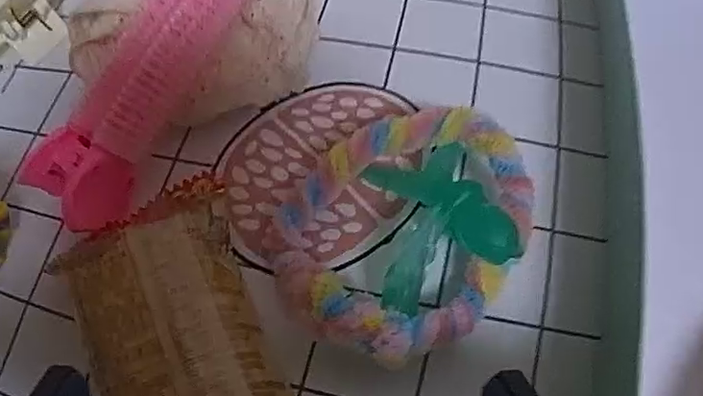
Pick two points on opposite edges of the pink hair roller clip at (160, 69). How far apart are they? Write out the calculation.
True span ≈ 2.8 cm
Edges: (117, 37), (192, 93)
Span in pixels = √((192 − 117)² + (93 − 37)²) = 94 px
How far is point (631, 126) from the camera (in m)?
0.14
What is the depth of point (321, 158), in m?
0.17
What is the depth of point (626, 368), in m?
0.11
